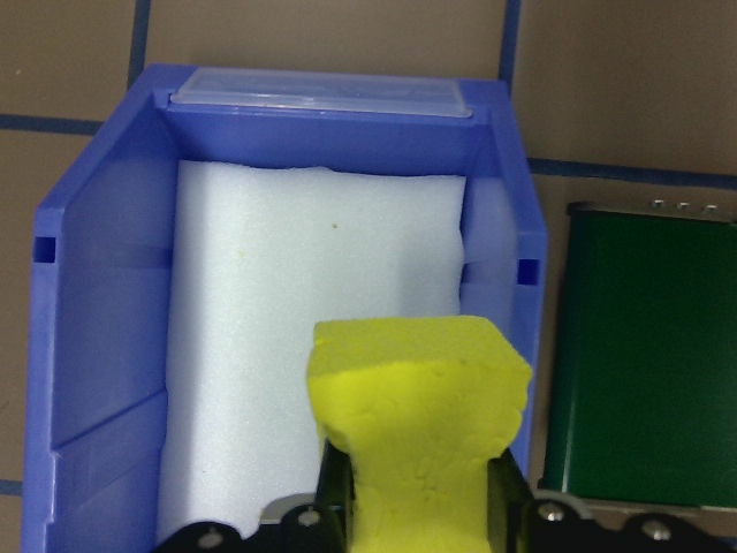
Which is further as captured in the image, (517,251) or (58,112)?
(58,112)

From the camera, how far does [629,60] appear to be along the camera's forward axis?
0.342 meters

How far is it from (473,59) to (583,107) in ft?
0.253

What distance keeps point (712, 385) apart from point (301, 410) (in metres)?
0.222

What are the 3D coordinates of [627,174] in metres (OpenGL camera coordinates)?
(0.164, 0.066, -0.343)

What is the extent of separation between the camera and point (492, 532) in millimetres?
137

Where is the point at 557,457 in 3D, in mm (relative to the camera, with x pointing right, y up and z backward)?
(98, -95, -281)

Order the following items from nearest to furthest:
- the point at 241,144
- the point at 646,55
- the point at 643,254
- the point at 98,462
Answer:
the point at 98,462, the point at 643,254, the point at 241,144, the point at 646,55

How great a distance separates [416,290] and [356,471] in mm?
174

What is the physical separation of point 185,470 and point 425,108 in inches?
9.65

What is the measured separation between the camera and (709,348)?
0.276 metres

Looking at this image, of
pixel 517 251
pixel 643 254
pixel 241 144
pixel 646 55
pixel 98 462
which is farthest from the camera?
pixel 646 55

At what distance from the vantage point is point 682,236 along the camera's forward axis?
27.4cm

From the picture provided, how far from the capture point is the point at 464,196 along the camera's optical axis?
0.313 m

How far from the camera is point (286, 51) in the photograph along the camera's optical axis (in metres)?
0.345

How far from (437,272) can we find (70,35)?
284 mm

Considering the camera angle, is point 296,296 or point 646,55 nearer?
point 296,296

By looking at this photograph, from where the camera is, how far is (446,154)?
29.7 centimetres

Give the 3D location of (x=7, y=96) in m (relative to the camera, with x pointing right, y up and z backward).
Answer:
(-0.239, 0.119, -0.347)

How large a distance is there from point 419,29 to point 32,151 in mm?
263

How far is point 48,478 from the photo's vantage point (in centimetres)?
21.2

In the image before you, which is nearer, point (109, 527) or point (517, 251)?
point (517, 251)

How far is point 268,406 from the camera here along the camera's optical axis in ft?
1.021
